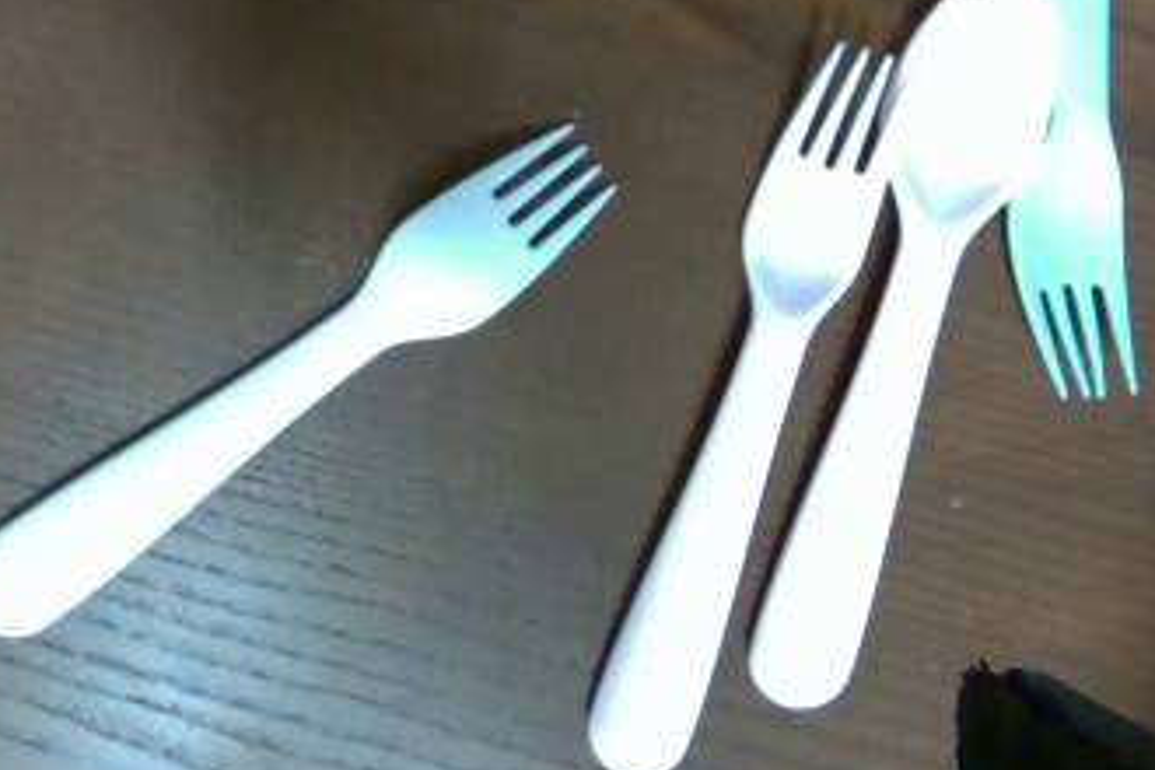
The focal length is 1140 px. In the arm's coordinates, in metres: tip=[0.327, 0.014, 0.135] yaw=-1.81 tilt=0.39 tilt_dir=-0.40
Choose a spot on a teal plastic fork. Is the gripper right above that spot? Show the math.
Teal plastic fork: at (1062, 222)
Where the gripper would land: (362, 440)
Error right in the image ≈ 0.148 m
Error up in the image ≈ 0.048 m
Image right, in the arm's axes = (cos(yaw), sin(yaw)) = (cos(-1.81), sin(-1.81)) = (-0.237, -0.972)
Image up, in the arm's axes = (-sin(yaw), cos(yaw)) = (0.972, -0.237)
Move = error right × image right + error up × image up = 0.148 × (-0.237, -0.972) + 0.048 × (0.972, -0.237) = (0.012, -0.155) m
New position = tip + move = (0.327, 0.014) + (0.012, -0.155) = (0.339, -0.141) m
Distance to move = √(0.012² + (-0.155)²) = 0.155 m
Lined up (within 0.02 m)? 0.155 ≥ 0.02, so no
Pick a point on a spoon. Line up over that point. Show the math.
Spoon: at (978, 75)
Where the gripper would land: (362, 440)
Error right in the image ≈ 0.125 m
Error up in the image ≈ 0.078 m
Image right, in the arm's axes = (cos(yaw), sin(yaw)) = (cos(-1.81), sin(-1.81)) = (-0.237, -0.972)
Image up, in the arm's axes = (-sin(yaw), cos(yaw)) = (0.972, -0.237)
Move = error right × image right + error up × image up = 0.125 × (-0.237, -0.972) + 0.078 × (0.972, -0.237) = (0.046, -0.140) m
New position = tip + move = (0.327, 0.014) + (0.046, -0.140) = (0.373, -0.126) m
Distance to move = √(0.046² + (-0.140)²) = 0.147 m
Lined up to begin with (within 0.02 m)? 0.147 ≥ 0.02, so no
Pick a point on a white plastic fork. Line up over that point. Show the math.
White plastic fork: at (488, 236)
Where the gripper would land: (362, 440)
Error right in the image ≈ 0.025 m
Error up in the image ≈ 0.043 m
Image right, in the arm's axes = (cos(yaw), sin(yaw)) = (cos(-1.81), sin(-1.81)) = (-0.237, -0.972)
Image up, in the arm's axes = (-sin(yaw), cos(yaw)) = (0.972, -0.237)
Move = error right × image right + error up × image up = 0.025 × (-0.237, -0.972) + 0.043 × (0.972, -0.237) = (0.036, -0.034) m
New position = tip + move = (0.327, 0.014) + (0.036, -0.034) = (0.363, -0.020) m
Distance to move = √(0.036² + (-0.034)²) = 0.050 m
Lined up to begin with (within 0.02 m)? 0.050 ≥ 0.02, so no
